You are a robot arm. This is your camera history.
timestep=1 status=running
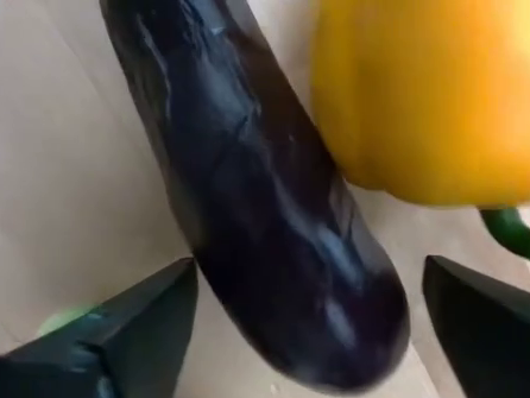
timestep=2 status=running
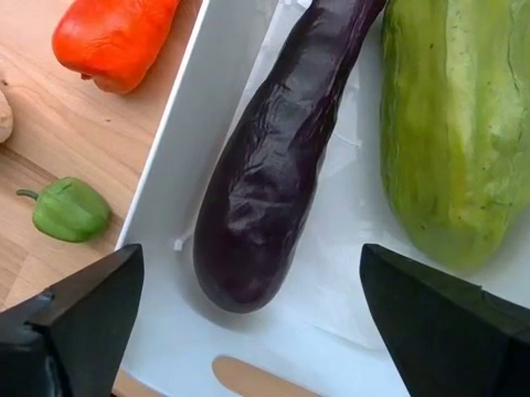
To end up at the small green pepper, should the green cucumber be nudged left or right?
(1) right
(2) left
2
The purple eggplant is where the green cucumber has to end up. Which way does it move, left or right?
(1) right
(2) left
2
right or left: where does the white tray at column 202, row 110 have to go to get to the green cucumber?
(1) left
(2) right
2
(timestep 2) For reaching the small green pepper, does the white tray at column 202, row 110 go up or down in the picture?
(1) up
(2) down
2
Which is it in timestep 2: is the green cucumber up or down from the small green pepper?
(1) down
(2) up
2
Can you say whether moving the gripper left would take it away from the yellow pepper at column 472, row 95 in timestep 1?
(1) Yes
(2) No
1
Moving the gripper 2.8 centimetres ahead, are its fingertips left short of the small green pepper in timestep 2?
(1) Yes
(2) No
1
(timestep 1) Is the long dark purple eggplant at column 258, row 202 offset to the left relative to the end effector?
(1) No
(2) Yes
2
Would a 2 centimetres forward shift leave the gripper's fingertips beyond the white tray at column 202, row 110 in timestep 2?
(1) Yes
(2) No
2
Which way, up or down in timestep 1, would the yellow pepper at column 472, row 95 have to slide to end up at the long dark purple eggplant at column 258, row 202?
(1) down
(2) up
1
